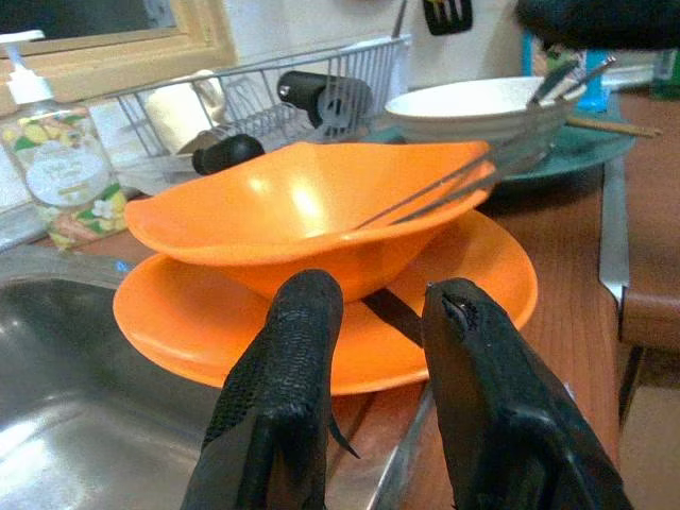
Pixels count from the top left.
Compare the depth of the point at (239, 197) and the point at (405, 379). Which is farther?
the point at (239, 197)
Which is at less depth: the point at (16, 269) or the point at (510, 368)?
the point at (510, 368)
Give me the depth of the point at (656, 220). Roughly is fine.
0.28 m
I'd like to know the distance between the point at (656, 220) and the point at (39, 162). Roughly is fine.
0.49 m
